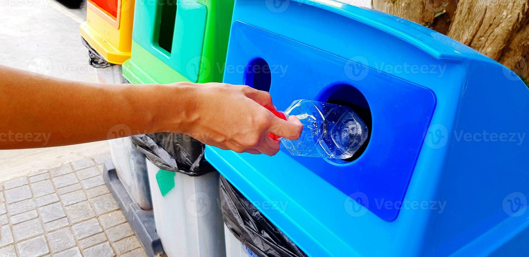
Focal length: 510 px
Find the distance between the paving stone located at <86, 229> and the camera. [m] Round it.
1.61 metres
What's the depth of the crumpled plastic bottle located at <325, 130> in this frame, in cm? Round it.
94 centimetres
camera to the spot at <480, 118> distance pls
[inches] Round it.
26 inches
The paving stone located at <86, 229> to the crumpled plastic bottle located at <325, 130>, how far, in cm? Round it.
100 centimetres
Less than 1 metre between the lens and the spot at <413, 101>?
yes
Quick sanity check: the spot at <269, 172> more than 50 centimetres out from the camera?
yes
